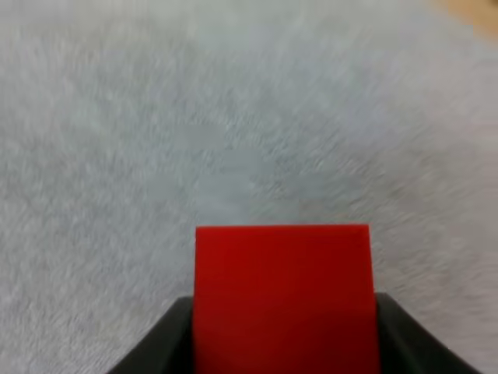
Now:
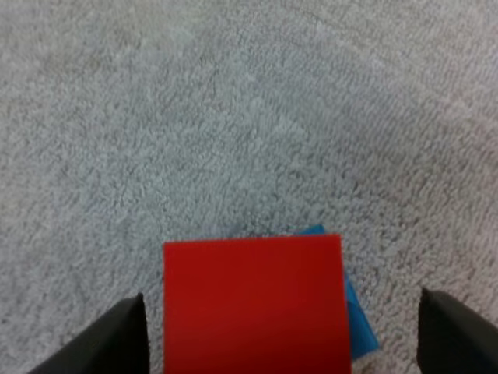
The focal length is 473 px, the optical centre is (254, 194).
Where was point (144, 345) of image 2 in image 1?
on the gripper
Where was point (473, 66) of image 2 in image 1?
out of view
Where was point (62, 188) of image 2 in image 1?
out of view
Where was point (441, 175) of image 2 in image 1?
out of view
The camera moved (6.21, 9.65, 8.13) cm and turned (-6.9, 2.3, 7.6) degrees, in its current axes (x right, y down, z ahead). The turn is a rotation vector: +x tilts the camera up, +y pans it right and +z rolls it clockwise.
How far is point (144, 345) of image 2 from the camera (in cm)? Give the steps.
In image 1: it moves with the camera, so can't triangulate
Estimated depth ≈ 10.4 cm
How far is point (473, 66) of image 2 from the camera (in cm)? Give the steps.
In image 1: out of view, so can't triangulate
Estimated depth ≈ 20.3 cm
